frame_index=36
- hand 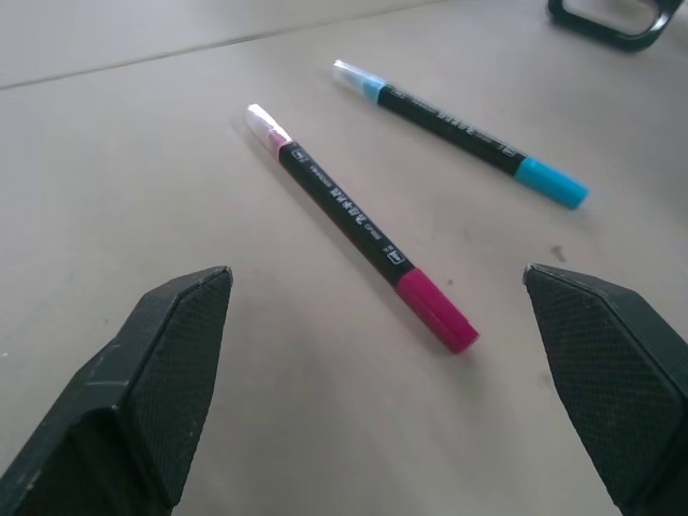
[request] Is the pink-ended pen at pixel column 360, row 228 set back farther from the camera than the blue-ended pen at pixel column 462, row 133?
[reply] No
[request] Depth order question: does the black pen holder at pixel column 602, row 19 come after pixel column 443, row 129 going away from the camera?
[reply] Yes
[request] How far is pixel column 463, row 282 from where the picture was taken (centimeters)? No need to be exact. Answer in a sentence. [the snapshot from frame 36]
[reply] It's roughly 15 centimeters from the lens.
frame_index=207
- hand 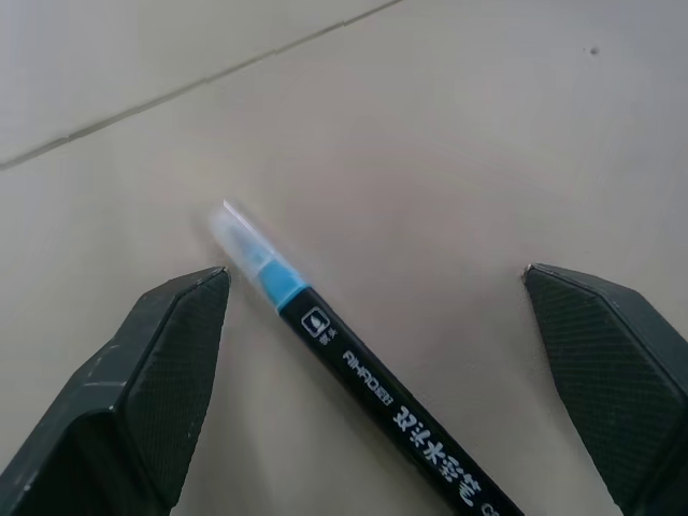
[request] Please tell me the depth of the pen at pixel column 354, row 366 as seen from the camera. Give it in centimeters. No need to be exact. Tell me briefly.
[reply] Estimated at 9 centimeters.
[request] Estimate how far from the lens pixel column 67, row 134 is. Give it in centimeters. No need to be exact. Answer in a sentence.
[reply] Its depth is about 13 centimeters.
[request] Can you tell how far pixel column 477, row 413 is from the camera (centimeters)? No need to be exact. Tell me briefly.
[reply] Estimated at 9 centimeters.
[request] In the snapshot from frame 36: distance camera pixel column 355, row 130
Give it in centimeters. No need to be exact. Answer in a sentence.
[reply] I'd say 20 centimeters.
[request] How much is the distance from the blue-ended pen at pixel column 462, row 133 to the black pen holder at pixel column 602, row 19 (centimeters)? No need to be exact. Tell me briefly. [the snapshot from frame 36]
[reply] About 20 centimeters, straight-line.
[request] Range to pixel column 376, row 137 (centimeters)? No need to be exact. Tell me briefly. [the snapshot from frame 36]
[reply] Estimated at 20 centimeters.
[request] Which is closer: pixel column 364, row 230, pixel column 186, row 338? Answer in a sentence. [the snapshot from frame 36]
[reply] It's pixel column 186, row 338.
